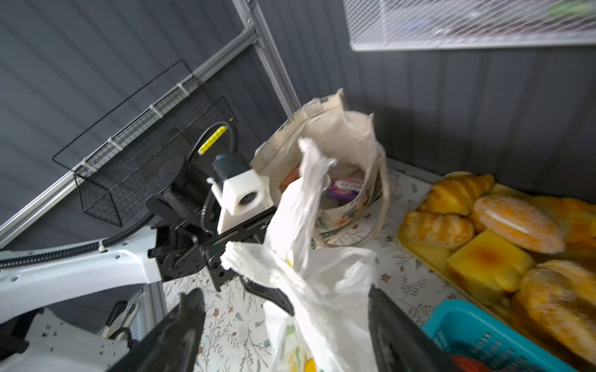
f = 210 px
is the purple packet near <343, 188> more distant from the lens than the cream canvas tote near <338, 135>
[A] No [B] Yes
A
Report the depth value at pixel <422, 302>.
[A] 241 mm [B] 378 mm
B
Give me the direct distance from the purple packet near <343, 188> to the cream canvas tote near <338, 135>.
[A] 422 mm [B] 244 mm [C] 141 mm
C
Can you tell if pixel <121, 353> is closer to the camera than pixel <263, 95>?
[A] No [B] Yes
B
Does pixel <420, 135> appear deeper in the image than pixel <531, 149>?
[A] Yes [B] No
A
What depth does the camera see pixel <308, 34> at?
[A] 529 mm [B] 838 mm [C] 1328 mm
A
